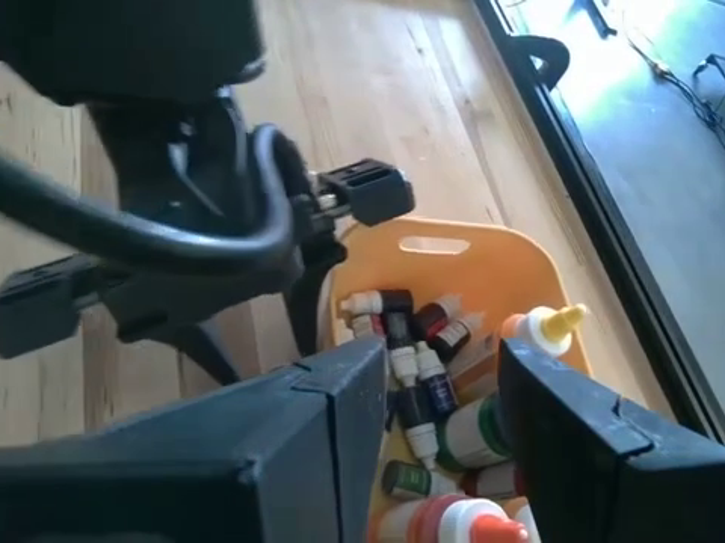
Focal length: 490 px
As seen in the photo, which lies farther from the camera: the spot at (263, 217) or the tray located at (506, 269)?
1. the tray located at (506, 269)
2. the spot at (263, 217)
1
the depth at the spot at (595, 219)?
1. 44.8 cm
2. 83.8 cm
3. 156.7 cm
1
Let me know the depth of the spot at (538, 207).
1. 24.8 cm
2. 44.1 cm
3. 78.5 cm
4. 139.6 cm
2
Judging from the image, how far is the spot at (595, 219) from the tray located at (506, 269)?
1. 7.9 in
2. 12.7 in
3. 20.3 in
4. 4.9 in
1
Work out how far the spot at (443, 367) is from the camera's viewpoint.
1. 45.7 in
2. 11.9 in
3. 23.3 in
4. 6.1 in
2
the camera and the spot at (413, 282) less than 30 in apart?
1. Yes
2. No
1
